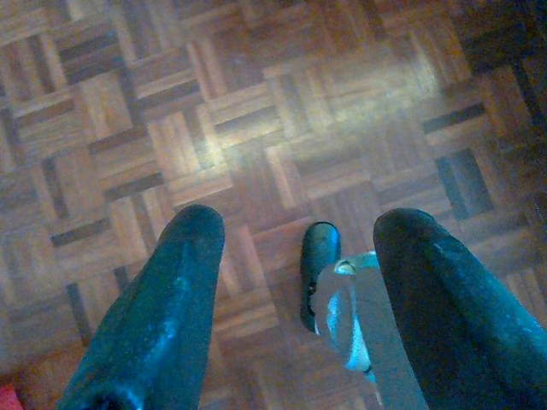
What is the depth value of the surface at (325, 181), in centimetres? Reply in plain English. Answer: From the viewpoint of this photo, the surface at (325, 181) is 65.3 centimetres away.
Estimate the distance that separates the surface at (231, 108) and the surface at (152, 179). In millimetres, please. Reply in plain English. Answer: Measured in 3D, the distance from the surface at (231, 108) to the surface at (152, 179) is 206 millimetres.
